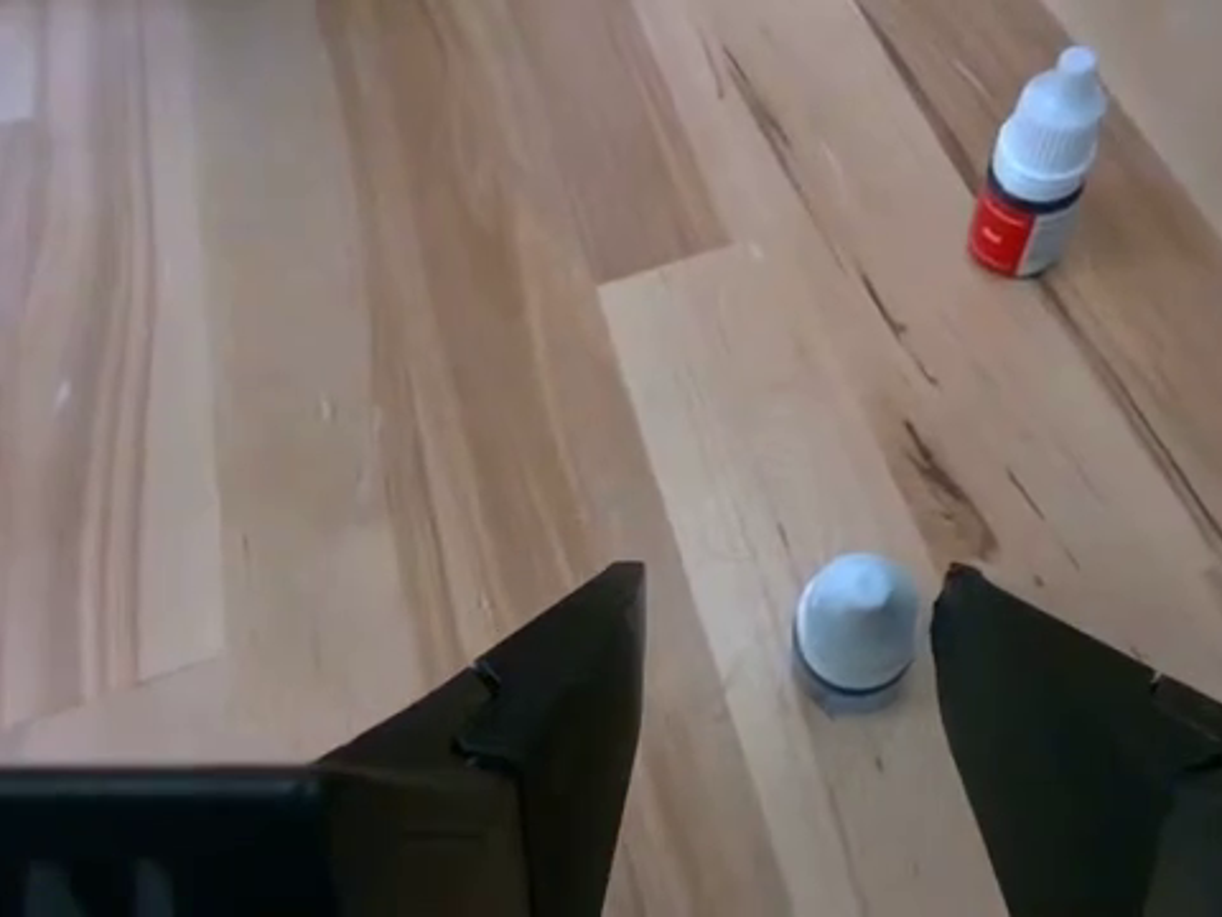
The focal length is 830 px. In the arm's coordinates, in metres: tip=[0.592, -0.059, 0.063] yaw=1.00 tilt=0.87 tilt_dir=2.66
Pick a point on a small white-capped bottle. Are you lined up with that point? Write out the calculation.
Small white-capped bottle: pixel (851, 627)
Where the gripper would land, going straight down: (810, 644)
Error right in the picture ≈ 0.006 m
Error up in the picture ≈ 0.000 m
Picture right, in the arm's axes = (cos(yaw), sin(yaw)) = (cos(1.00), sin(1.00)) = (0.540, 0.841)
Picture up, in the arm's axes = (-sin(yaw), cos(yaw)) = (-0.841, 0.540)
Move = error right · picture right + error up · picture up = 0.006 · (0.540, 0.841) + 0.000 · (-0.841, 0.540) = (0.003, 0.005) m
Goal = tip + move = (0.592, -0.059) + (0.003, 0.005) = (0.595, -0.054) m
Distance to move = √(0.003² + 0.005²) = 0.006 m
Lined up (within 0.02 m)? 0.006 < 0.02, so yes
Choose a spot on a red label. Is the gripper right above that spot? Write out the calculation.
Red label: pixel (1001, 238)
Where the gripper would land, going straight down: (810, 644)
Error right in the picture ≈ 0.042 m
Error up in the picture ≈ 0.084 m
Picture right, in the arm's axes = (cos(yaw), sin(yaw)) = (cos(1.00), sin(1.00)) = (0.540, 0.841)
Picture up, in the arm's axes = (-sin(yaw), cos(yaw)) = (-0.841, 0.540)
Move = error right · picture right + error up · picture up = 0.042 · (0.540, 0.841) + 0.084 · (-0.841, 0.540) = (-0.048, 0.081) m
Goal = tip + move = (0.592, -0.059) + (-0.048, 0.081) = (0.544, 0.022) m
Distance to move = √((-0.048)² + 0.081²) = 0.094 m
Lined up (within 0.02 m)? 0.094 ≥ 0.02, so no
